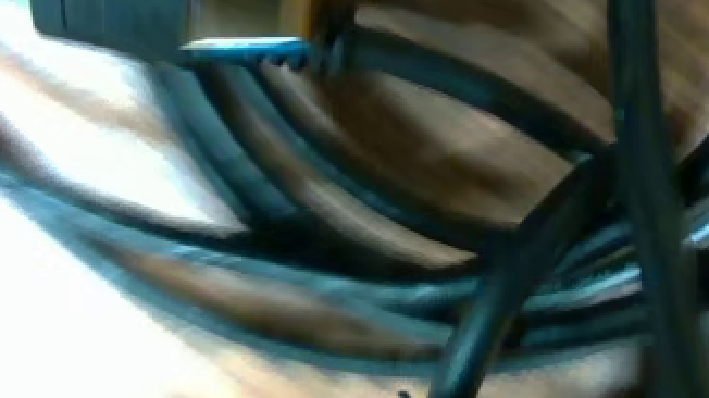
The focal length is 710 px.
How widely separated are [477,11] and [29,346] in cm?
10.7

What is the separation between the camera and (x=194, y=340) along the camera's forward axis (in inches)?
5.37

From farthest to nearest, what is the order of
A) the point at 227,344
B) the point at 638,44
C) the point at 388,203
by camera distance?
the point at 227,344, the point at 388,203, the point at 638,44

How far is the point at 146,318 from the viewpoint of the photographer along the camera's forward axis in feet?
0.452

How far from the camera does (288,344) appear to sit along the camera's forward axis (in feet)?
0.424

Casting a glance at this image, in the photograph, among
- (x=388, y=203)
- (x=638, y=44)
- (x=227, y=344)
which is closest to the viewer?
(x=638, y=44)

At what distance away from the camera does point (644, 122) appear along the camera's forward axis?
0.092 m

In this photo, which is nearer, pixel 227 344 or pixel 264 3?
pixel 264 3

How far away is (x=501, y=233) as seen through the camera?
0.109 m

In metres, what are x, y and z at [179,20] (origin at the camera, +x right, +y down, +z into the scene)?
(-0.024, -0.025, 0.101)

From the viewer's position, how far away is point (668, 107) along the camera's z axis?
0.344 feet

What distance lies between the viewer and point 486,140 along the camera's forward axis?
0.370 feet

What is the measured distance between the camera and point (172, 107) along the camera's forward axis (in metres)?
0.119

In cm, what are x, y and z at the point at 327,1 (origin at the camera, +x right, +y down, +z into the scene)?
(-0.4, -3.2, 11.3)

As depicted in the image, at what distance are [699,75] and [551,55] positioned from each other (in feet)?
0.075

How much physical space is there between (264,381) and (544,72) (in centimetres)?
7.6

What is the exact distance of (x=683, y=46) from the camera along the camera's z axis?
10.2cm

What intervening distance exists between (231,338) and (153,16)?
0.059 meters

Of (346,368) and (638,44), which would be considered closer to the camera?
(638,44)

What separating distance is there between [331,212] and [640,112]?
5.4 cm

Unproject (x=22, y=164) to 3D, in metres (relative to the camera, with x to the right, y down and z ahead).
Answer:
(-0.059, -0.006, 0.136)

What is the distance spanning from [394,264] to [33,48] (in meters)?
0.074
